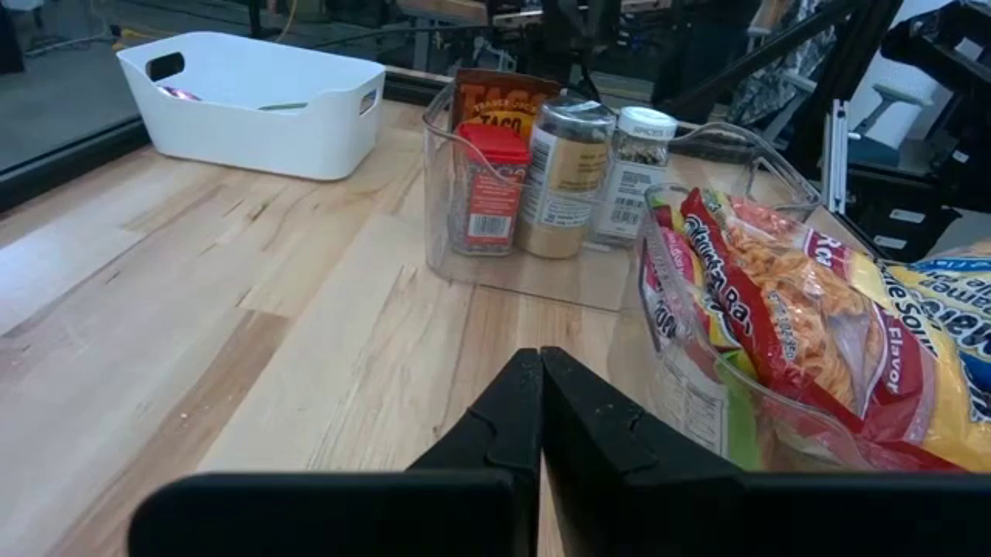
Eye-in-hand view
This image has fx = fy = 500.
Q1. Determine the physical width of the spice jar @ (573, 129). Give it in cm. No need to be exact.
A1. 5

